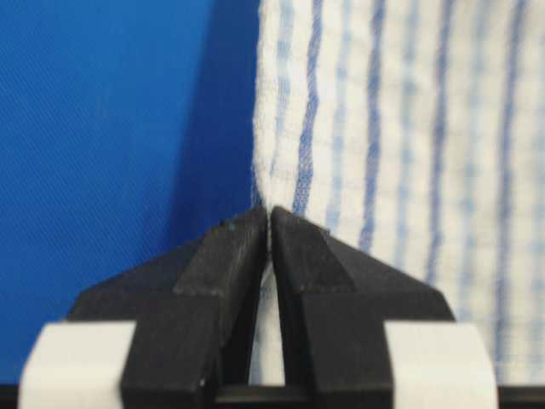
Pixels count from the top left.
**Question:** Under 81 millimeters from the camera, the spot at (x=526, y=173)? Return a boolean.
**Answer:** false

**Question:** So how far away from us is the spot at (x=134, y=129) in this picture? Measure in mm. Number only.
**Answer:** 196

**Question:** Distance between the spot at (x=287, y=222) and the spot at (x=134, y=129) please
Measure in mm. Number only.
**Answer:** 87

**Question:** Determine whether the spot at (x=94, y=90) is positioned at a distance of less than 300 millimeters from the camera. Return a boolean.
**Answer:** true

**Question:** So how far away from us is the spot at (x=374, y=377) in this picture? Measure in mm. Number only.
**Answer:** 67

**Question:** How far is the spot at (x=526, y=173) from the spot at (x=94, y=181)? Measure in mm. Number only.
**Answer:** 157

